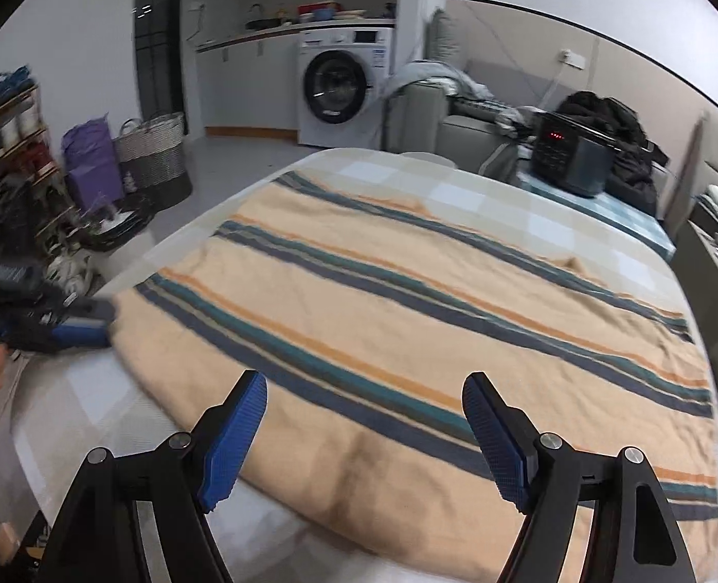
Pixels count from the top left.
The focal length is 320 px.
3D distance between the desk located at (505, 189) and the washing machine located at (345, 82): 62.0 inches
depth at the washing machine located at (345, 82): 62.8 inches
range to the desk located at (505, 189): 20.0 inches
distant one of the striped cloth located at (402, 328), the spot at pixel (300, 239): the spot at pixel (300, 239)
